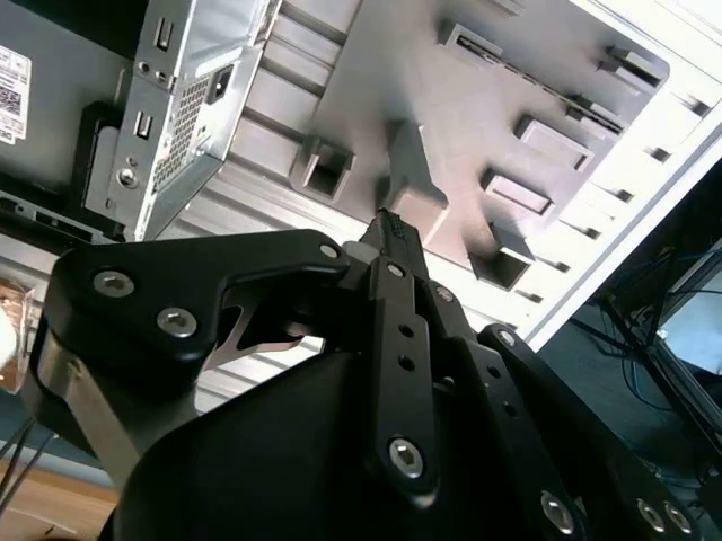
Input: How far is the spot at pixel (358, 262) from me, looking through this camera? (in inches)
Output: 5.2 in
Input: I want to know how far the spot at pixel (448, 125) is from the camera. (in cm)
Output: 33.9 cm
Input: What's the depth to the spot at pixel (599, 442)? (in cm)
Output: 9.2 cm
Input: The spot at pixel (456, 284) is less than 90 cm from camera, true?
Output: Yep
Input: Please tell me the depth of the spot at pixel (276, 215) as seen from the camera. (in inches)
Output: 15.4 in
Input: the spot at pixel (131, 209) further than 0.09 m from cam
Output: Yep
